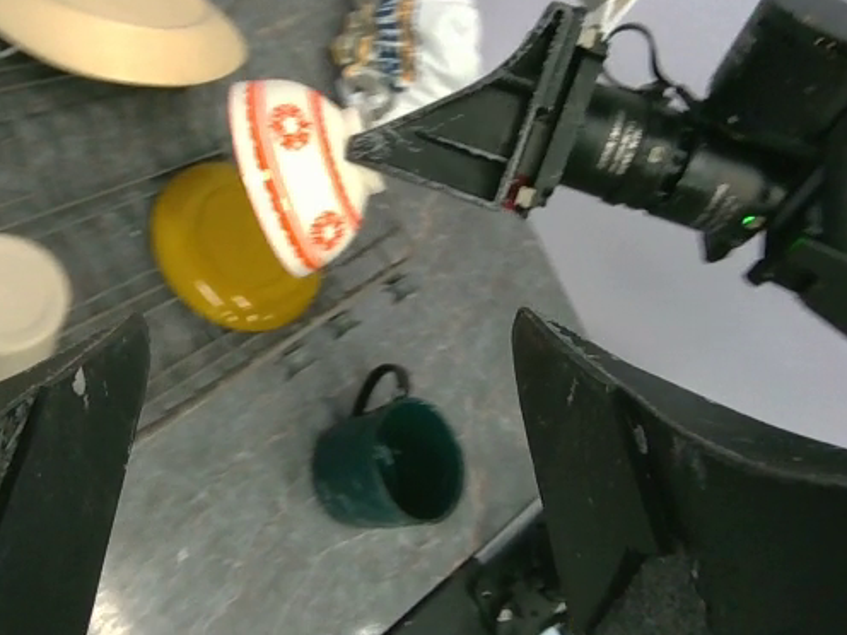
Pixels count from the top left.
How far should the hand move laterally to line up with the tan plate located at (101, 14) (cm)? Answer in a sentence. -> Seen from the wrist camera, the tan plate is offset from the fingertips by 16.1 centimetres to the left.
lateral delta fingertips to the cup located at (368, 466)
(in cm) Answer in a sentence. -> For the fingers to line up with the cup located at (368, 466), the hand should shift 2.3 centimetres to the right.
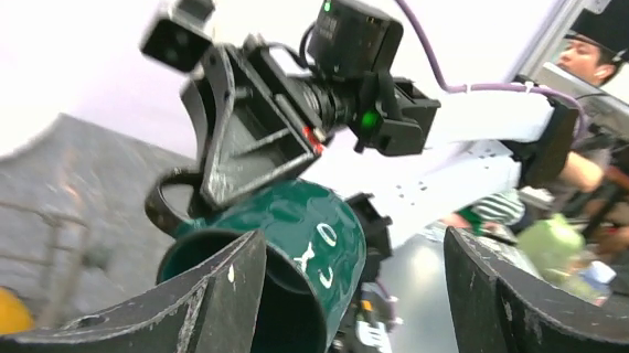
How far should the hand move laterally to line up with the cup (cm)? Answer in a sentence. -> Seen from the wrist camera, the cup is offset from the fingertips by 2.1 centimetres to the left.
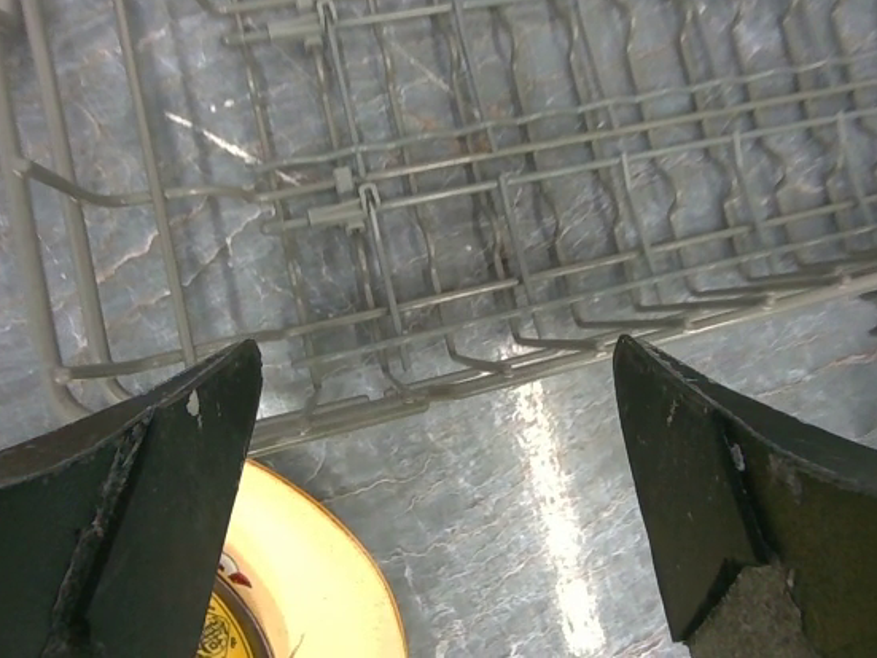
How far should the hand move laterally to line up with the tan plate located at (304, 577) (cm)? Answer in a sentence. -> Seen from the wrist camera, the tan plate located at (304, 577) is offset from the fingertips by 5.2 centimetres to the left.
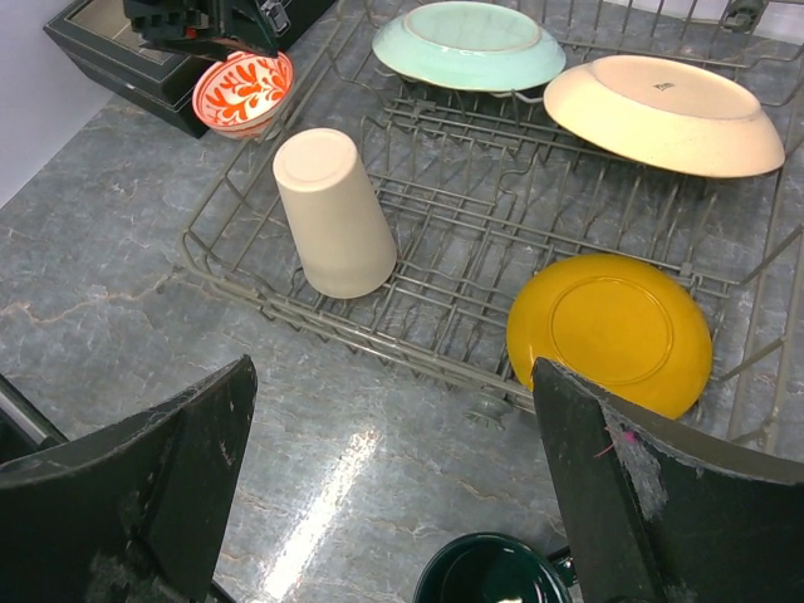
How far should the hand move laterally to line up with the tan plate located at (666, 113) (cm)? Answer in a sentence. -> Seen from the wrist camera, the tan plate located at (666, 113) is offset from the fingertips by 19.9 centimetres to the right.
